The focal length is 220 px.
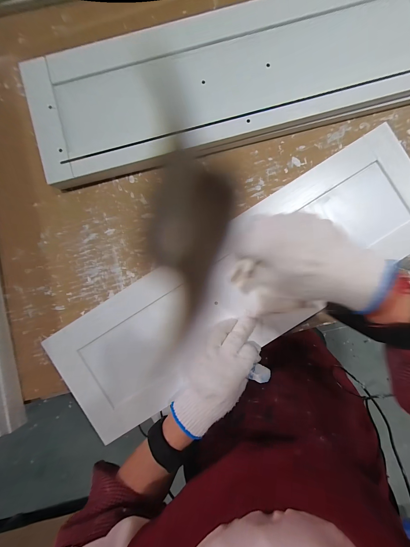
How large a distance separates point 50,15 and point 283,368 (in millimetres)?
670

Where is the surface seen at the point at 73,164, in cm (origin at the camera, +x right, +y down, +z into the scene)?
(-18.0, -15.0, 33.6)

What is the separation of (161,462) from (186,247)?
0.281m

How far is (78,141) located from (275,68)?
29.9 cm

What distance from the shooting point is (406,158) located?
0.974 ft

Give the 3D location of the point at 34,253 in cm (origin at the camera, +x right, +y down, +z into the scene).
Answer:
(-24.7, -2.6, 35.5)

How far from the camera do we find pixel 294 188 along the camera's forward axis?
31.2 cm

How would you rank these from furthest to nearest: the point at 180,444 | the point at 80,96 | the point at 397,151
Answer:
the point at 80,96 > the point at 397,151 > the point at 180,444

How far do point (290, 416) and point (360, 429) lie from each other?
0.388 feet

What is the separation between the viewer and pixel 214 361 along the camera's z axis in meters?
0.271

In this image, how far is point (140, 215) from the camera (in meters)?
0.349

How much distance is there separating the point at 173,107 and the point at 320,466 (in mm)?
479

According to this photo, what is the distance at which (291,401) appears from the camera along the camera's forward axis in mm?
305

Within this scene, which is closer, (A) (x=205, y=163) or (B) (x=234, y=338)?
(B) (x=234, y=338)

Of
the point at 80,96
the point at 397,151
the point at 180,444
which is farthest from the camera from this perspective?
the point at 80,96

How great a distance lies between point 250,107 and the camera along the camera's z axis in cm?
32.5

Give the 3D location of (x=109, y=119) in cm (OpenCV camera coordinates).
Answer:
(-13.6, -22.5, 35.2)

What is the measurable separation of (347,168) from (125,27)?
1.301 ft

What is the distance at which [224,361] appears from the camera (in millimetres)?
266

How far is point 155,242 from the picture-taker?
0.349 meters

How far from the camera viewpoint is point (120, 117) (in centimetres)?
35.1

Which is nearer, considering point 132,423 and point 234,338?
point 234,338
